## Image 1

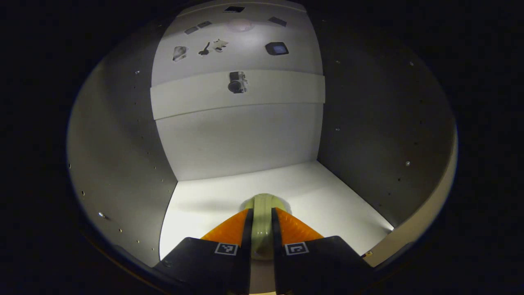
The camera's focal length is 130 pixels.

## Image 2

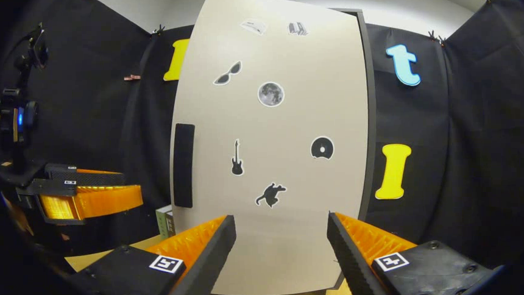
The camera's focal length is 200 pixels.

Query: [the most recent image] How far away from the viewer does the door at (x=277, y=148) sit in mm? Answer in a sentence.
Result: I'd say 352 millimetres.
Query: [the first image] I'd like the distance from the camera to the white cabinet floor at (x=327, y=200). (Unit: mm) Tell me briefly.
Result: Around 212 millimetres.
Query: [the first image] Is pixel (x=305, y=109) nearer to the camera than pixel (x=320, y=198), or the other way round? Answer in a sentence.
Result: Pixel (x=320, y=198) is closer to the camera.
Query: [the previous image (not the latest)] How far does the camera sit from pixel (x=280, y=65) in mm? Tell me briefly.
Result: Approximately 214 millimetres.
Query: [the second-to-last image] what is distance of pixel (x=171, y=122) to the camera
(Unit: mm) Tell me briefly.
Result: Roughly 218 millimetres.
